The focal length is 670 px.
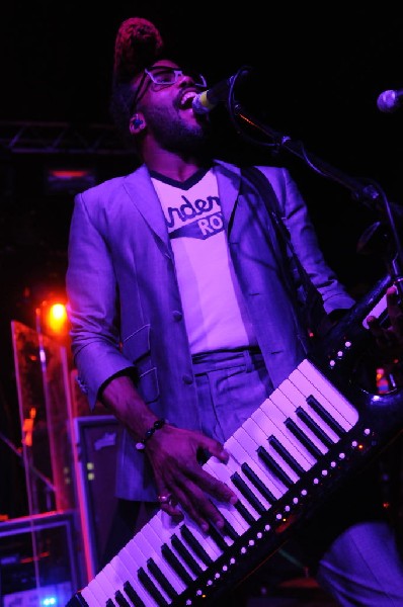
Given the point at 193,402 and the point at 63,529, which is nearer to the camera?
the point at 193,402

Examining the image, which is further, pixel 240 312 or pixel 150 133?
pixel 150 133

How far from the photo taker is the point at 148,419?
1.83 m

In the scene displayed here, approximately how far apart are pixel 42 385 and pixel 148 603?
463cm

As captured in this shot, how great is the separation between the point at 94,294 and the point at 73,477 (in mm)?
3141

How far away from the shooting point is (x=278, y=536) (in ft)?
5.17

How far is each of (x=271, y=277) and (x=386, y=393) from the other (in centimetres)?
62

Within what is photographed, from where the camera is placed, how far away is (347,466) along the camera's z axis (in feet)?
5.13

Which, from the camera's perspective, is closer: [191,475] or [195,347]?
[191,475]

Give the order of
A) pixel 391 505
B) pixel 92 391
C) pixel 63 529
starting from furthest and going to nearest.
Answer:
1. pixel 391 505
2. pixel 63 529
3. pixel 92 391

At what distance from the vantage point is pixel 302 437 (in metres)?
1.62

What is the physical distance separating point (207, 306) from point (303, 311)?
0.98 ft

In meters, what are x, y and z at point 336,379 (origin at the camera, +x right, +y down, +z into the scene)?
(0.33, 0.19, 1.64)

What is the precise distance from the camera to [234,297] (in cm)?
210

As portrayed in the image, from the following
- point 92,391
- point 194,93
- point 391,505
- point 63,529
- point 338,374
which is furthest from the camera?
point 391,505

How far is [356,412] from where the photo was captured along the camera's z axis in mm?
1598

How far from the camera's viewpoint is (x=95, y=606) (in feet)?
5.69

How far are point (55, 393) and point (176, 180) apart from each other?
4068 millimetres

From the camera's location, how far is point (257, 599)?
6090 millimetres

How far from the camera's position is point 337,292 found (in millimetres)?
2035

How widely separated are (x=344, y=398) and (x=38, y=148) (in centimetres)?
771

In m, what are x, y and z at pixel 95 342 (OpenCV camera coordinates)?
(-0.32, 0.12, 2.04)

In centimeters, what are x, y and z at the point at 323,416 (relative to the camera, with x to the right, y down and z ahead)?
(30, 27, 162)
